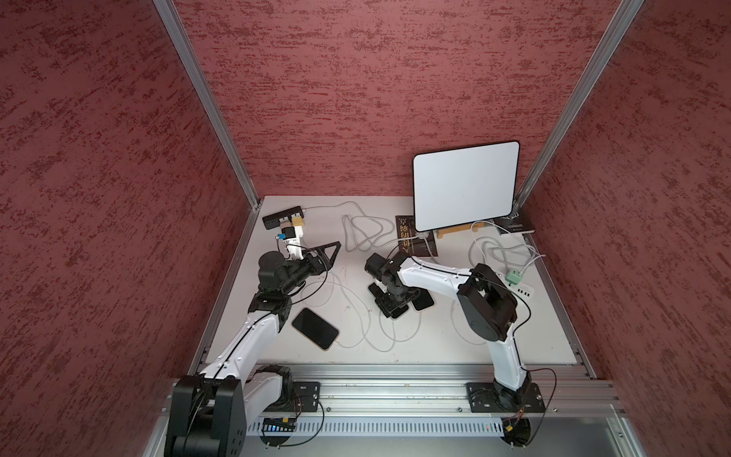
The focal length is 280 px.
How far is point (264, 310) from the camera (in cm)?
60.6
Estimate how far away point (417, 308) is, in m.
0.900
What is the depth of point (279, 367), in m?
0.681
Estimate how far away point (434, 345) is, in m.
0.846
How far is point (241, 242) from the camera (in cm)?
115.2
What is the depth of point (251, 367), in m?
0.509
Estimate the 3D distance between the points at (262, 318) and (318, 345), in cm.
32.3
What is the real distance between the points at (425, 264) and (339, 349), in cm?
41.3
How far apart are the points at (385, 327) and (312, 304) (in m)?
0.254
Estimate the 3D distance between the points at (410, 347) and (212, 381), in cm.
57.6
